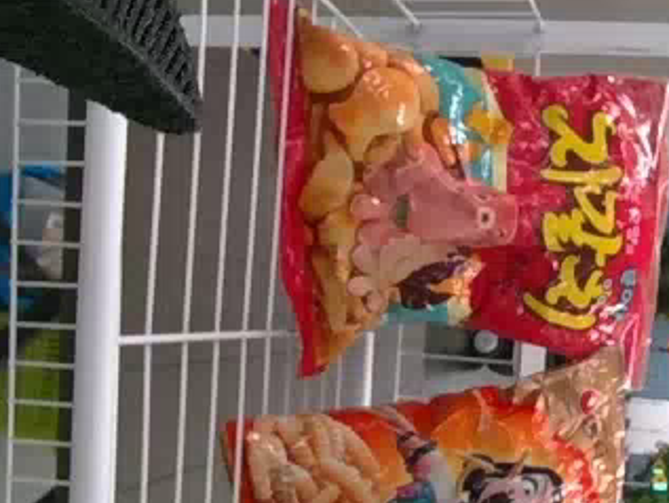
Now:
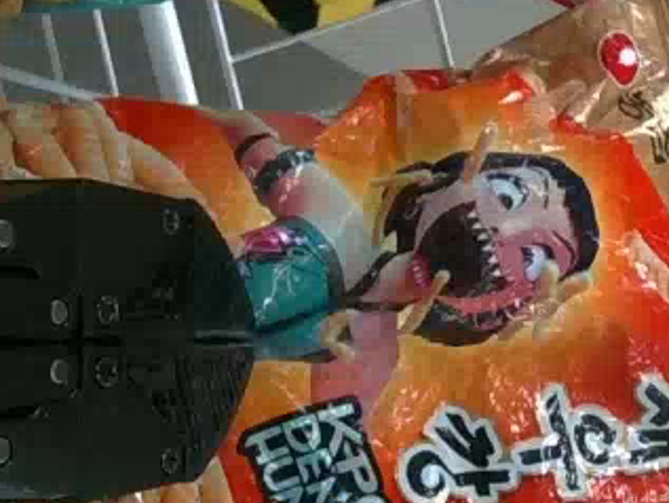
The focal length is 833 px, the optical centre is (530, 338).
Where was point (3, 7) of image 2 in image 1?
[349, 339]
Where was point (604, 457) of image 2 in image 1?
out of view
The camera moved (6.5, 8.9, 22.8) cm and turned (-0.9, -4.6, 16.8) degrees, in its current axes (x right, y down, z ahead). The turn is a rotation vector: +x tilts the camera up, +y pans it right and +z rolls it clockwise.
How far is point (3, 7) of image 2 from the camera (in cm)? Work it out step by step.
Match in image 1: (349, 339)
Lens distortion: too large to triangulate
Depth by eye ≈ 18.4 cm
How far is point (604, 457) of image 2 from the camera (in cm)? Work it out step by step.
Match in image 1: out of view, so can't triangulate
Depth by eye ≈ 22.7 cm
